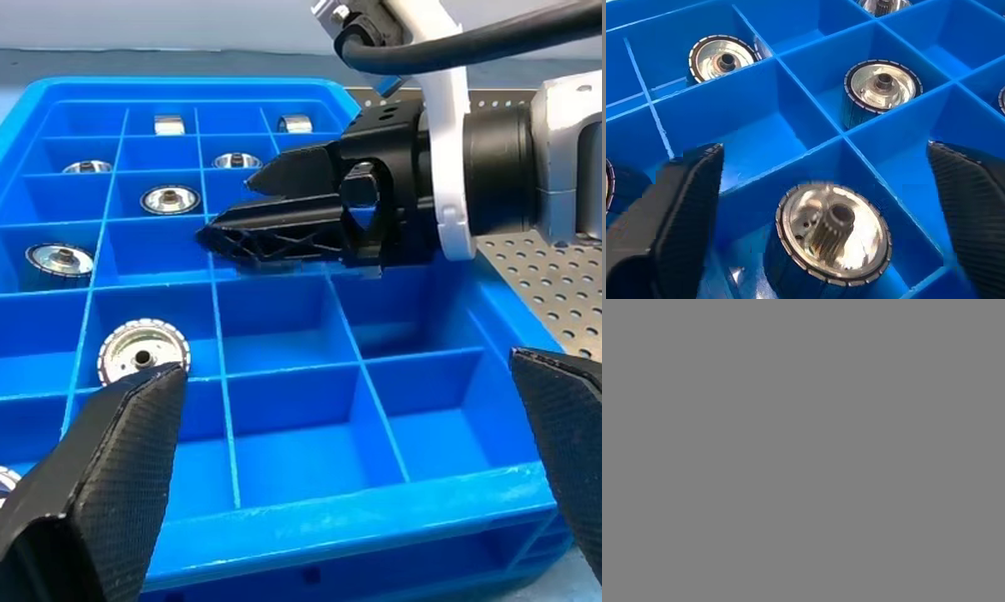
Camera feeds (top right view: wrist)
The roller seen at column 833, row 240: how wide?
0.042 m
